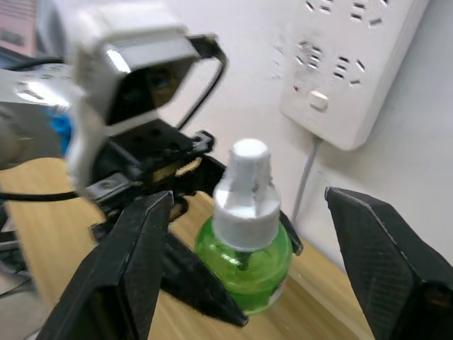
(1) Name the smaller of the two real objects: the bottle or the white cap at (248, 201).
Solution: the white cap
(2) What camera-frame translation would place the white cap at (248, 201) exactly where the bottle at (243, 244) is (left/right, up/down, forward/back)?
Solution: 0.0 inches to the left, then 0.7 inches down, then 0.4 inches forward
